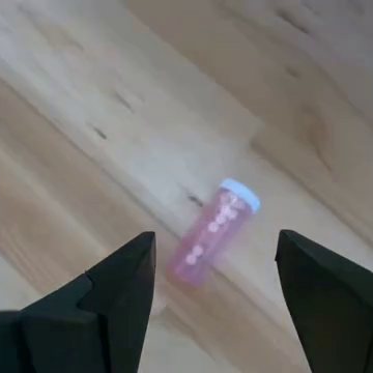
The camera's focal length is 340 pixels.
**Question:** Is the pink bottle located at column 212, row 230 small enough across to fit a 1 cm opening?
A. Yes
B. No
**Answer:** B

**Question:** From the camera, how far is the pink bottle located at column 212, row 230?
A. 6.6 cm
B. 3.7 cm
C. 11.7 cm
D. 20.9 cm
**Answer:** D

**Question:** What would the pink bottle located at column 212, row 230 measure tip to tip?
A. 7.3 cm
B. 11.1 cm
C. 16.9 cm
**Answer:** A

